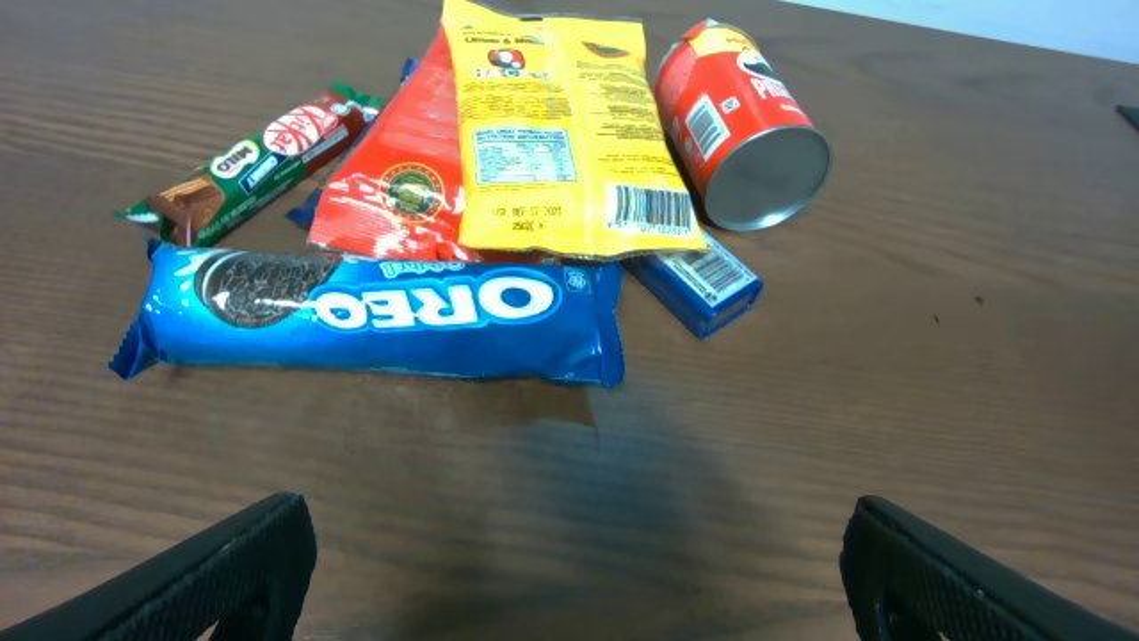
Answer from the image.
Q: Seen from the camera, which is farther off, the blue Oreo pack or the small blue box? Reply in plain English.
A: It would be the small blue box.
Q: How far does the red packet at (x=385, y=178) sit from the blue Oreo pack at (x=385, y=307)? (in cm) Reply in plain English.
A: Around 7.8 cm.
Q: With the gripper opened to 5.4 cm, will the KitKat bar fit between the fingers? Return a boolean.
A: true
